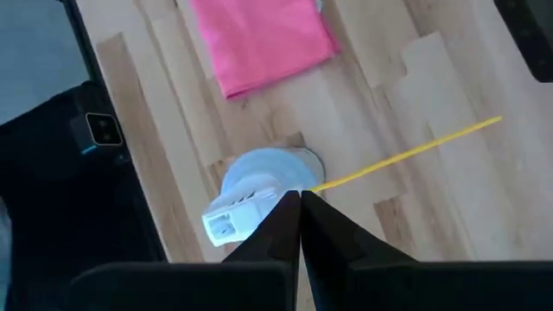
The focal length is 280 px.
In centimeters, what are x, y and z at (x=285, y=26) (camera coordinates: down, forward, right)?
(-14.8, 32.1, 1.3)

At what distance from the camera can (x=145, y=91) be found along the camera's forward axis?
0.38 m

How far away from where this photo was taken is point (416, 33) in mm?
305

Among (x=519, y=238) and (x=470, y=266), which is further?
(x=519, y=238)

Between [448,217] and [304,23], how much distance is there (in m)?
0.27

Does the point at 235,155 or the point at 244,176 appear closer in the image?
the point at 244,176

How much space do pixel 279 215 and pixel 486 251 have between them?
0.33 m

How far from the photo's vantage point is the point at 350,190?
329mm

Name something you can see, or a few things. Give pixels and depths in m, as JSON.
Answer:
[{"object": "yellow straw", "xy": [406, 154], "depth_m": 0.314}]

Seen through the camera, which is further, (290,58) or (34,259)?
(34,259)

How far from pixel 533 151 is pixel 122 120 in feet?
1.60

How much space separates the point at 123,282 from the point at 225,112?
1.090 ft

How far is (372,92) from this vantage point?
1.042 feet

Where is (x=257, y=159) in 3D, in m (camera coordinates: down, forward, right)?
(0.003, 0.185, -0.011)

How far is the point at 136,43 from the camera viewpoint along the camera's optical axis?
1.237 feet

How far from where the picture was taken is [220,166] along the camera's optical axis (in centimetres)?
36.1

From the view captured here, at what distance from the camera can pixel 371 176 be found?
1.060 feet

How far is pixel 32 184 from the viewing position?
0.44 meters
